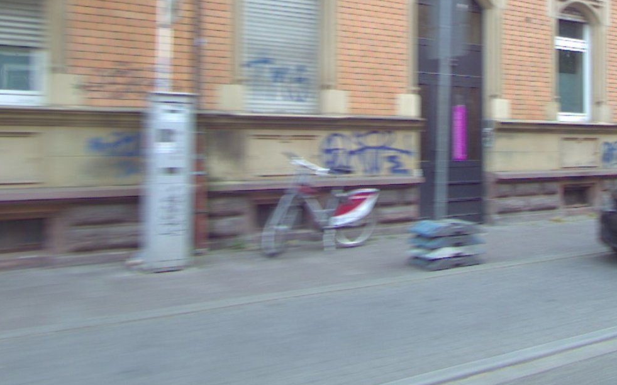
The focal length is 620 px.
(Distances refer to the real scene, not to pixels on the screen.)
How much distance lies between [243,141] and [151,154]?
4.87 feet

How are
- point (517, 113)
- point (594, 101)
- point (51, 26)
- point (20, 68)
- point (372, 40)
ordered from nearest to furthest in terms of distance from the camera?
1. point (51, 26)
2. point (20, 68)
3. point (372, 40)
4. point (517, 113)
5. point (594, 101)

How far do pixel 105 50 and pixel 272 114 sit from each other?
6.73 feet

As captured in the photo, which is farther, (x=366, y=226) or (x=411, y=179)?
(x=411, y=179)

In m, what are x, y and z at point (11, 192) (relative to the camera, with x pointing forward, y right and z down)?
(6.10, -2.81, -0.01)

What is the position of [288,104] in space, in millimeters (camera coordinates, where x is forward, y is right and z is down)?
(8035, -258, -1109)

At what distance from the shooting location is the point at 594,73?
1069 centimetres

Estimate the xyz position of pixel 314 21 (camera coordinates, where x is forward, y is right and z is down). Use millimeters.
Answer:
(8015, 86, -2170)

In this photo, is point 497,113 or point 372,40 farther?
point 497,113

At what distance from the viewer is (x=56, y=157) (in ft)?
21.1

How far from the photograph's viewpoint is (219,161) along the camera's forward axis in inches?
291

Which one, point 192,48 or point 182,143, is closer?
point 182,143

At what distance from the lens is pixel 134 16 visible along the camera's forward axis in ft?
21.8

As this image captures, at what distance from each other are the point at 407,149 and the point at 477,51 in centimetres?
216

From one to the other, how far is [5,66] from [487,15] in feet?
22.1

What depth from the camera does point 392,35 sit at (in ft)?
27.6

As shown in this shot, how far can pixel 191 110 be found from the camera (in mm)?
6920

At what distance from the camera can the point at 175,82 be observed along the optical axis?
6930mm

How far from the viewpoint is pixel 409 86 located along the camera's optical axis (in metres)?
8.67

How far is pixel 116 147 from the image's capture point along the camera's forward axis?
6.75m

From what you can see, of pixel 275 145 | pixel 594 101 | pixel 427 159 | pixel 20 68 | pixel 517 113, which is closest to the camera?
pixel 20 68

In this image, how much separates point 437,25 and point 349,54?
1.68 metres

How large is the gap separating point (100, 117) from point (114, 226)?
1.11m
